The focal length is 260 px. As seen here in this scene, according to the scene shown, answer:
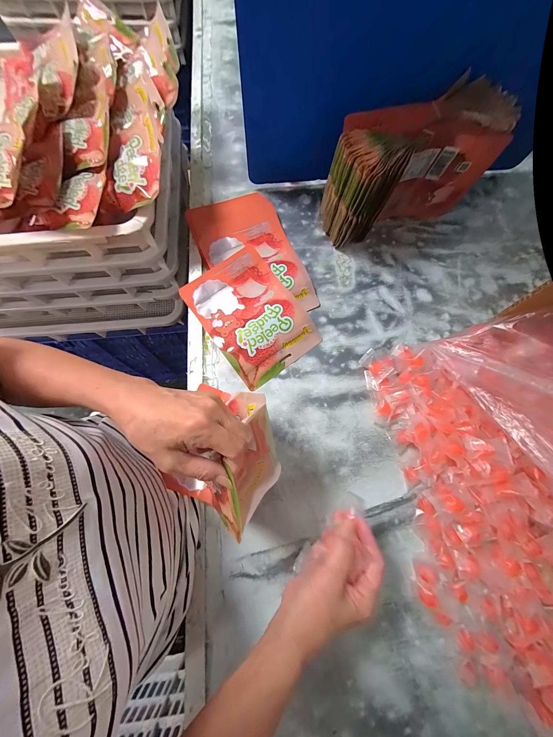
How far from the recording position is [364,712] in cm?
31.3

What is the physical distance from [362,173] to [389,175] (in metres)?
0.04

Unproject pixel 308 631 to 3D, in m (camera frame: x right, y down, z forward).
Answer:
(0.029, 0.234, 0.231)

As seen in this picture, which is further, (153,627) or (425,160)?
(425,160)

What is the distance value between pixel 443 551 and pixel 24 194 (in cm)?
81.9

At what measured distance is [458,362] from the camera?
0.37 metres

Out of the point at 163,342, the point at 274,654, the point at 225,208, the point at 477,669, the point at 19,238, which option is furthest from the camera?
the point at 163,342

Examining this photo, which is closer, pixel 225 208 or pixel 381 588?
pixel 381 588

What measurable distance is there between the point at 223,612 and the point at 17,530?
288mm

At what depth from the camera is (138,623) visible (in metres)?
0.22

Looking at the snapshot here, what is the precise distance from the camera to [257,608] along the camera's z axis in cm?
34.1

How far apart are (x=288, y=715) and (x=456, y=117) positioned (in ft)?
2.78

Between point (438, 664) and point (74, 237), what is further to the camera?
point (74, 237)

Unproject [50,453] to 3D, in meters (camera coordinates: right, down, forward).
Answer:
(-0.175, 0.066, 0.203)

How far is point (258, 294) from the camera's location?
1.484 feet

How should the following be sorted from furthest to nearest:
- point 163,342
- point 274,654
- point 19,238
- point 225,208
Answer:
point 163,342, point 225,208, point 19,238, point 274,654

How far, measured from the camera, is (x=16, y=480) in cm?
17.9

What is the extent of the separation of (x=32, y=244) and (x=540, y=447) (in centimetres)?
72.7

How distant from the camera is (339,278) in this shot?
19.26 inches

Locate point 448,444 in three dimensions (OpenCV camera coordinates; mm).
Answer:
(238, 104, 355)

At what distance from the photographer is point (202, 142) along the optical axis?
59.6cm

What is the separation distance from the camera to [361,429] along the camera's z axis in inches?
16.16

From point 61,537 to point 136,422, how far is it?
0.09 meters
